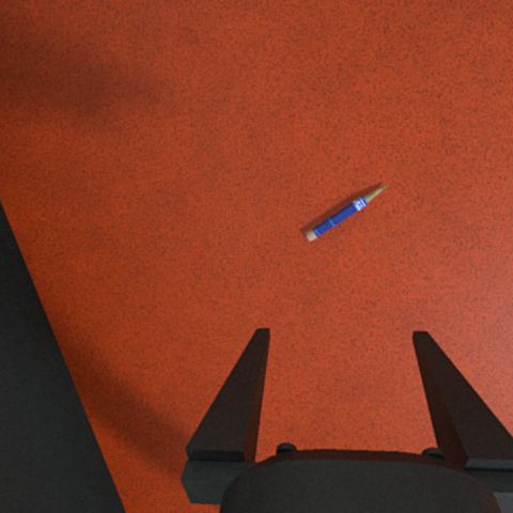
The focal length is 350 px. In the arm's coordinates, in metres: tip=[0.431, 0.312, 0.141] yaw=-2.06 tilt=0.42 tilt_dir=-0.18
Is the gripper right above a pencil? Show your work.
Pencil: pixel (342, 215)
Going straight down, the gripper lands at: (356, 249)
Error right in the picture ≈ -0.014 m
Error up in the picture ≈ 0.038 m
Picture right, in the arm's axes = (cos(yaw), sin(yaw)) = (cos(-2.06), sin(-2.06)) = (-0.470, -0.883)
Picture up, in the arm's axes = (-sin(yaw), cos(yaw)) = (0.883, -0.470)
Move = error right × picture right + error up × picture up = -0.014 × (-0.470, -0.883) + 0.038 × (0.883, -0.470) = (0.040, -0.005) m
Target = tip + move = (0.431, 0.312) + (0.040, -0.005) = (0.471, 0.307) m
Distance to move = √(0.040² + (-0.005)²) = 0.040 m
Lined up (within 0.02 m)? 0.040 ≥ 0.02, so no
